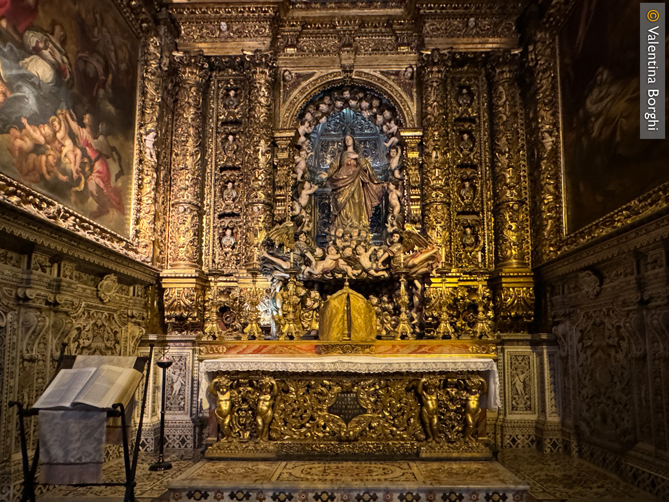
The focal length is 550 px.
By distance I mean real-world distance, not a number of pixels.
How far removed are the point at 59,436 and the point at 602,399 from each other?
628cm

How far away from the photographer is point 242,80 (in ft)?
34.6

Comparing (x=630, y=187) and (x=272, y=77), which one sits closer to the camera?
(x=630, y=187)

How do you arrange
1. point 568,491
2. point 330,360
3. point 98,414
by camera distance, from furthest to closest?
1. point 330,360
2. point 568,491
3. point 98,414

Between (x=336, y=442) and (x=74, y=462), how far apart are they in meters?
3.46

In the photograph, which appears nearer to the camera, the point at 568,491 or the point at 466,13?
the point at 568,491

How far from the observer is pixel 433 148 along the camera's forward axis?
388 inches

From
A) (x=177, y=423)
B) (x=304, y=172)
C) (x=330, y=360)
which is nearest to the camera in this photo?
(x=330, y=360)

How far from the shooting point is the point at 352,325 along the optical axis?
25.9 feet

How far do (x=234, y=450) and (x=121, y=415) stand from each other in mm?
2967

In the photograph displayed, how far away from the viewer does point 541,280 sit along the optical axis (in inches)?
360

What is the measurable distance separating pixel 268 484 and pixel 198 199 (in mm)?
5628

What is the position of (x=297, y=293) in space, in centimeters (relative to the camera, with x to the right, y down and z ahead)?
(-63, 72, 934)

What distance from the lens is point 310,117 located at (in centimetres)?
1071

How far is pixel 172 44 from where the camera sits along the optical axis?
10.3 metres

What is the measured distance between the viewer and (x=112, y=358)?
4852 millimetres

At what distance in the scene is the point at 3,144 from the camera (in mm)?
5512

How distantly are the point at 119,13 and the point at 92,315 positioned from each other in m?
4.78

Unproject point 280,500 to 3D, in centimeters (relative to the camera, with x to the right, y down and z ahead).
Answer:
(-55, 250, 557)

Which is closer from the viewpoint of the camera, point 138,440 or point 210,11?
point 138,440

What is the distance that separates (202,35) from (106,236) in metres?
4.58

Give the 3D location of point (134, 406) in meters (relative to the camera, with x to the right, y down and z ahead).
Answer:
(-1.76, 1.37, 4.86)

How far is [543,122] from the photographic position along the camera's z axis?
913 centimetres
